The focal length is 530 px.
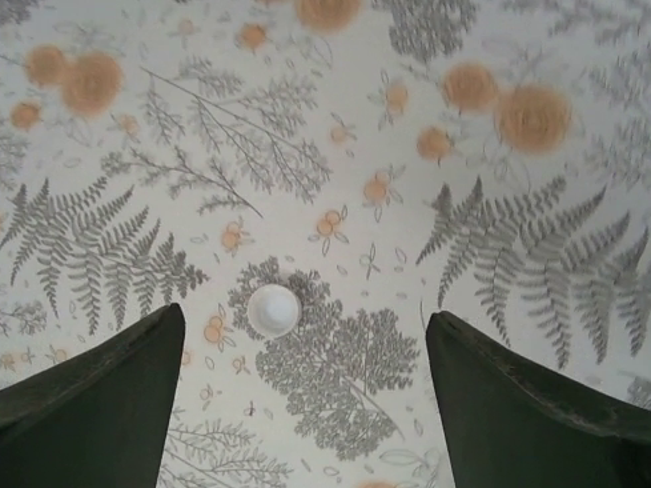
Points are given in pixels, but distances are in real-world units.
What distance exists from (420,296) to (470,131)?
101 mm

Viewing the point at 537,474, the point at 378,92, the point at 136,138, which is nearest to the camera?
the point at 537,474

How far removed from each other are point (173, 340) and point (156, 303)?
21.1 cm

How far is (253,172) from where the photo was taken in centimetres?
33.2

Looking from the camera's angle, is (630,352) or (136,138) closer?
(630,352)

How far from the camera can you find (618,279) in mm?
287

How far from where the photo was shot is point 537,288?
29.4 centimetres

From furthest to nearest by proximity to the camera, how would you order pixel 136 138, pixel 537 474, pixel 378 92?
1. pixel 136 138
2. pixel 378 92
3. pixel 537 474

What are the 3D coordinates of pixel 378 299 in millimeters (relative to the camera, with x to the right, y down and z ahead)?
(31, 32, 309)

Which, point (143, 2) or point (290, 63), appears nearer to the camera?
point (290, 63)

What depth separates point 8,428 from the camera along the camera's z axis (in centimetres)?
6.4

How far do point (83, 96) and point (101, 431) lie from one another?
0.331 metres

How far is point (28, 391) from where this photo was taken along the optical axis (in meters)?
0.083

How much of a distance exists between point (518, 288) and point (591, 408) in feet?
0.746

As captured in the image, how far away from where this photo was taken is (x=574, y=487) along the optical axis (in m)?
0.067

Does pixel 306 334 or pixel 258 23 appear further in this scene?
pixel 258 23

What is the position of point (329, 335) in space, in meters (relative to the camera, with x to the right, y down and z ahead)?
(0.002, 0.054, 0.312)

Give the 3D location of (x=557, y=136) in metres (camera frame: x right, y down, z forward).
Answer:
(0.131, -0.061, 0.301)

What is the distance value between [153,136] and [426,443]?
0.257 metres

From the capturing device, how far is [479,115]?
0.310 m

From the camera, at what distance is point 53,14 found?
37.4 centimetres

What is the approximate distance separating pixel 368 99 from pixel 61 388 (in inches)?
10.75

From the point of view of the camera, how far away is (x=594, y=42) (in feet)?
0.994
